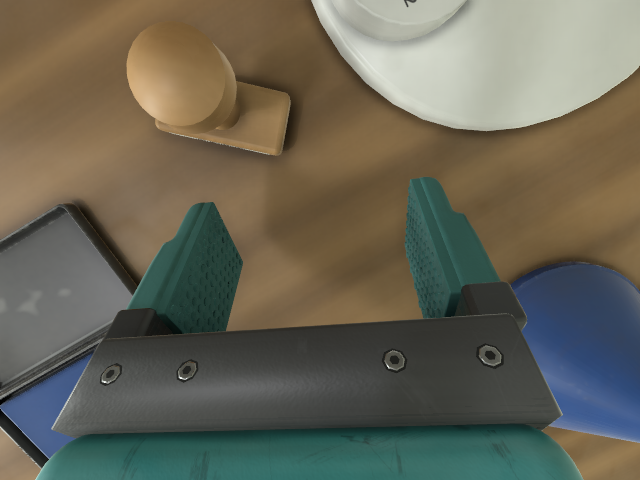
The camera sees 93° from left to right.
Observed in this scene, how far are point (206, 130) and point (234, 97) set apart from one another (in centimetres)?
1.5

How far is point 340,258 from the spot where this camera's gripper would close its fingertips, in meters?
0.056

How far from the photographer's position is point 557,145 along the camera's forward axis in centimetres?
17.5

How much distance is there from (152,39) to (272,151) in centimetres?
7.1

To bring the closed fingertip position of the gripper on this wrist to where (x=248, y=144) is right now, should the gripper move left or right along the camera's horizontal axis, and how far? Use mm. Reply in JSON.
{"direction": "left", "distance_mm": 34}

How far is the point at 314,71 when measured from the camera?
161mm

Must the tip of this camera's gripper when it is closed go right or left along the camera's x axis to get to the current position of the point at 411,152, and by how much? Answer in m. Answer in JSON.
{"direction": "right", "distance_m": 0.054}

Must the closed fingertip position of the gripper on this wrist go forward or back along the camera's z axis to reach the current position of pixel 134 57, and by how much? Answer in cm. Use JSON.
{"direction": "back", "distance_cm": 4.2}

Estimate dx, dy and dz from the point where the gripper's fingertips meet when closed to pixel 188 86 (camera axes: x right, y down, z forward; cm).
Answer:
(-3.7, -3.9, -4.2)

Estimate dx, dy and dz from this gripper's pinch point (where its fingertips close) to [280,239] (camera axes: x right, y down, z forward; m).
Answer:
(-0.021, 0.006, 0.048)

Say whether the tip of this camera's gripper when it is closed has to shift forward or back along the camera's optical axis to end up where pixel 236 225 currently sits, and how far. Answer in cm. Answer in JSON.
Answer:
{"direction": "forward", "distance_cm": 4.5}

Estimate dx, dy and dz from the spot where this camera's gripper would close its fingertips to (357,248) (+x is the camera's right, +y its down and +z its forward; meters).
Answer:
(0.024, 0.011, 0.051)

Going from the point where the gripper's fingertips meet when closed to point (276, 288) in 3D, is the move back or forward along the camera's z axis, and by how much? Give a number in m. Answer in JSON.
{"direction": "forward", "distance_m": 0.054}

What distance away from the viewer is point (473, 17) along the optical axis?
0.135 meters

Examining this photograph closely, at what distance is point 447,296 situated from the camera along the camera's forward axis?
0.260 feet

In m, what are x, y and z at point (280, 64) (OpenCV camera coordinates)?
(-0.021, -0.092, 0.159)

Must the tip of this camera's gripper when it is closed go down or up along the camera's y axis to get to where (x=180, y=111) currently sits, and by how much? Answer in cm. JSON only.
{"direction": "up", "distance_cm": 3.4}

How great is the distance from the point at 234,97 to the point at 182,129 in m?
0.021

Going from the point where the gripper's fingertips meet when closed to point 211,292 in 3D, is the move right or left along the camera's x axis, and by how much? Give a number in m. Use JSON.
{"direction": "left", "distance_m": 0.038}

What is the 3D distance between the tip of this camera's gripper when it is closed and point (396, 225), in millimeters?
68
